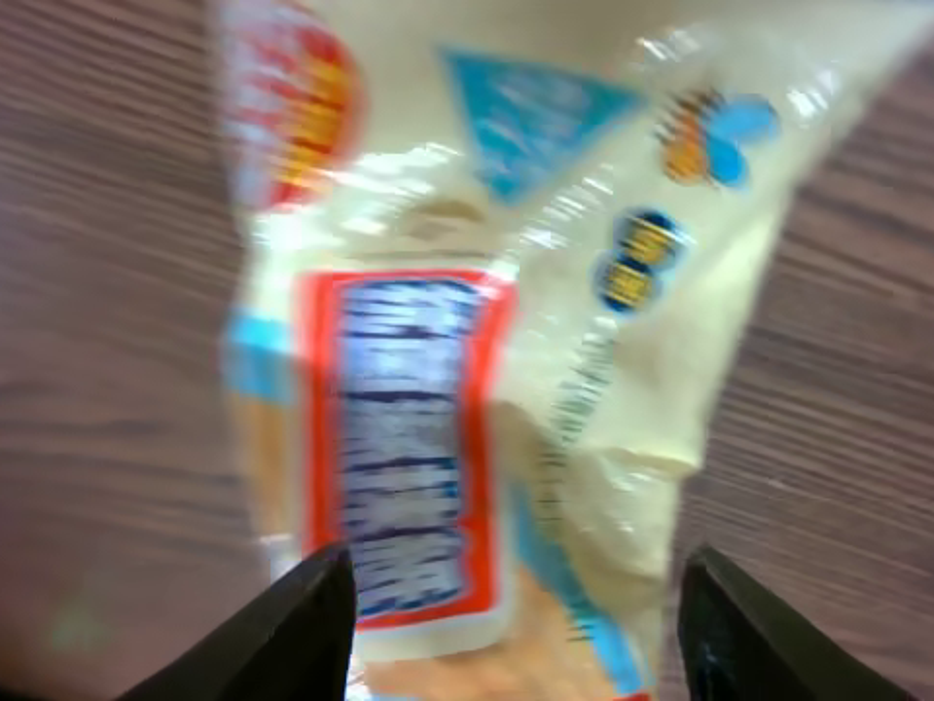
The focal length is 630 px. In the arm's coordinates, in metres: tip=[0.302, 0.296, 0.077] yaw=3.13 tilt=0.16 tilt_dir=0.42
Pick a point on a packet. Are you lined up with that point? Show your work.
Packet: pixel (479, 333)
Spot straight below the gripper: (547, 402)
Gap right in the image ~ -0.014 m
Gap up in the image ~ 0.016 m
Image right, in the arm's axes = (cos(yaw), sin(yaw)) = (cos(3.13), sin(3.13)) = (-1.000, 0.012)
Image up, in the arm's axes = (-sin(yaw), cos(yaw)) = (-0.012, -1.000)
Move = gap right * image right + gap up * image up = -0.014 * (-1.000, 0.012) + 0.016 * (-0.012, -1.000) = (0.014, -0.016) m
New position = tip + move = (0.302, 0.296) + (0.014, -0.016) = (0.316, 0.280) m
Length of the move = sqrt(0.014**2 + (-0.016)**2) = 0.021 m
Lined up (within 0.02 m)? 0.021 >= 0.02, so no
